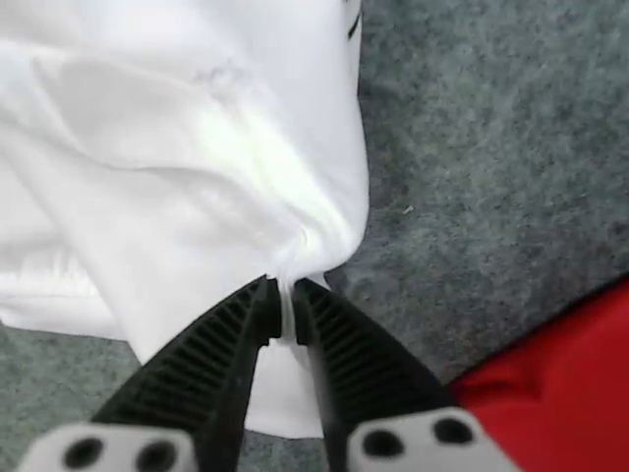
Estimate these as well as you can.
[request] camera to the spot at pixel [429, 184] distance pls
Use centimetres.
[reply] 13.7 centimetres.
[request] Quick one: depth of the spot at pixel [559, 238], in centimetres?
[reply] 14.6 centimetres from the camera.
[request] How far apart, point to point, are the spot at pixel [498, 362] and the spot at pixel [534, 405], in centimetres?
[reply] Roughly 1.7 centimetres in a straight line.
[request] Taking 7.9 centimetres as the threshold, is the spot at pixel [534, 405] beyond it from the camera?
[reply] Yep.
